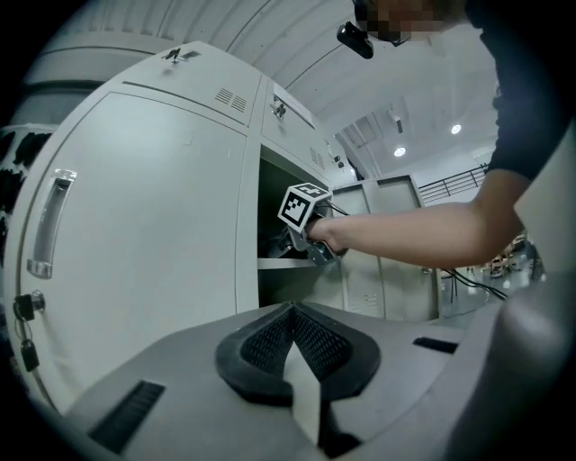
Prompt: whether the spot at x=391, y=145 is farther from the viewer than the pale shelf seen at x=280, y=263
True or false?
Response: True

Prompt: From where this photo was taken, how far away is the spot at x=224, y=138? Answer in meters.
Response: 0.18 m

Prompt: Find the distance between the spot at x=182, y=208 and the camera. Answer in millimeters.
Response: 123 mm

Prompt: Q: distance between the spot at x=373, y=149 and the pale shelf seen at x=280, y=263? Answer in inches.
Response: 260 in

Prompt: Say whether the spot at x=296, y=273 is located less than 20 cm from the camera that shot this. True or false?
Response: False

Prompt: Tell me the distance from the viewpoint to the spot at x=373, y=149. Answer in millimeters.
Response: 4655 mm

